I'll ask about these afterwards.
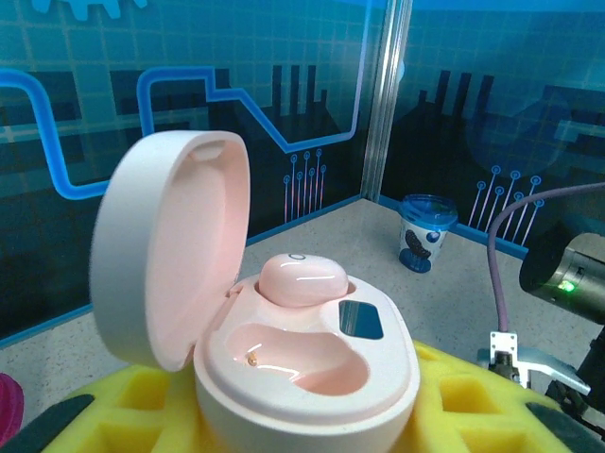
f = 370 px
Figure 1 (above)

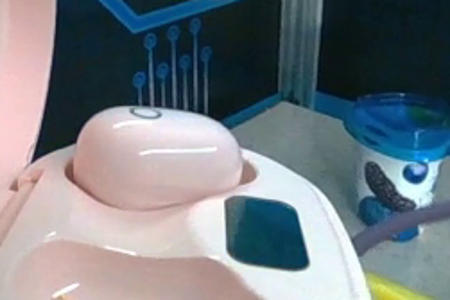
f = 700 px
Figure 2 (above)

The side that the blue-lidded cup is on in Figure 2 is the right.
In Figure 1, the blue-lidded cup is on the right.
